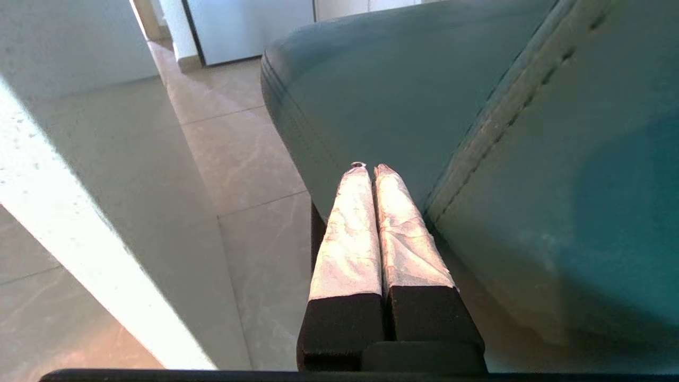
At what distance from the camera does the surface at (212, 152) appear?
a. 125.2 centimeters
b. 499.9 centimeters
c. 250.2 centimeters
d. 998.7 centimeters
a. 125.2 centimeters
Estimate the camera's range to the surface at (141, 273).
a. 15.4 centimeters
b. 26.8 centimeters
b. 26.8 centimeters
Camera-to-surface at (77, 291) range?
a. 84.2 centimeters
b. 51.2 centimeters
a. 84.2 centimeters
